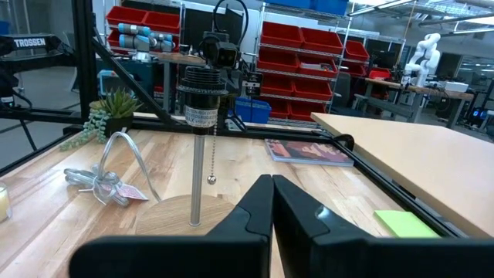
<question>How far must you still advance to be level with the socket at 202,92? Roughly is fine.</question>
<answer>15 centimetres</answer>
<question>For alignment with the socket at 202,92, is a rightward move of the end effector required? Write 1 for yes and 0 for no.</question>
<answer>0</answer>
